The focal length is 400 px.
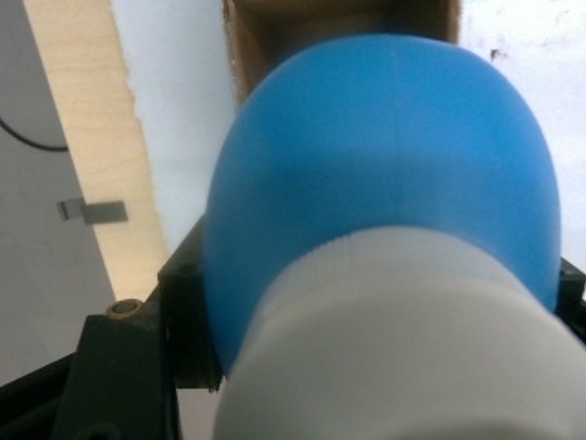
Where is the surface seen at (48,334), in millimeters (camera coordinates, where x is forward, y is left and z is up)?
(1293, 776, -364)

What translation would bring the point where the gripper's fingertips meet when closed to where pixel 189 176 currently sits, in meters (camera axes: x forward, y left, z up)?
(0.259, 0.110, 0.047)

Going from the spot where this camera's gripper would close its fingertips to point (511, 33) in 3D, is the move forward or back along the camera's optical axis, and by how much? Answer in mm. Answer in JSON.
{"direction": "forward", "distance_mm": 195}

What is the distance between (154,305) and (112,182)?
34.9 centimetres

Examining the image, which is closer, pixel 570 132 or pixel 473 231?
pixel 473 231

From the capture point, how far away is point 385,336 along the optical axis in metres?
0.051

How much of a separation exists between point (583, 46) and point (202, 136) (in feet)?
1.066

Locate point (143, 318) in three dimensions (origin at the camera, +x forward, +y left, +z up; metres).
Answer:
(0.082, 0.030, -0.020)

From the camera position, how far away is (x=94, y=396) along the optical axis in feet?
0.206

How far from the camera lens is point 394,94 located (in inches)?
3.06

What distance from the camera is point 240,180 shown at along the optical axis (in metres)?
0.083

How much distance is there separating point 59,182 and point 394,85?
123.9cm

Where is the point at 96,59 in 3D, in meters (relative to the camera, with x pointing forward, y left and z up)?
(0.355, 0.172, 0.141)

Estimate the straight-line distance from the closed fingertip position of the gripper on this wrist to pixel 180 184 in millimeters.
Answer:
292

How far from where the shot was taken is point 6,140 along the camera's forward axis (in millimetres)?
1096

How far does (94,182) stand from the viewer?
0.400m

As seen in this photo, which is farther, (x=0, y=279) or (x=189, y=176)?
(x=0, y=279)

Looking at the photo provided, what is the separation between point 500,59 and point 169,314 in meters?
0.335

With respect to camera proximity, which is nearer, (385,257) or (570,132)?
(385,257)

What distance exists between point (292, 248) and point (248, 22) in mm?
165

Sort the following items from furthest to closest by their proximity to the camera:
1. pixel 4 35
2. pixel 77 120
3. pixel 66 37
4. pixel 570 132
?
pixel 4 35, pixel 77 120, pixel 66 37, pixel 570 132

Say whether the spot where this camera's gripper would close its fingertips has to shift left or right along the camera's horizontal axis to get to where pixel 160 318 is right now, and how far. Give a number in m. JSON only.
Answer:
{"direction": "left", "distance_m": 0.042}

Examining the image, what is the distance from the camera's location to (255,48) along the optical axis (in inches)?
8.69

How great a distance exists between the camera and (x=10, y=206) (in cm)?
116.1

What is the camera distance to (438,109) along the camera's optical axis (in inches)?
3.03

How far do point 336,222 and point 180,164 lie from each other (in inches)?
12.60

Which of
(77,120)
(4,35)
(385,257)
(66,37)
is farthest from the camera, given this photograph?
(4,35)
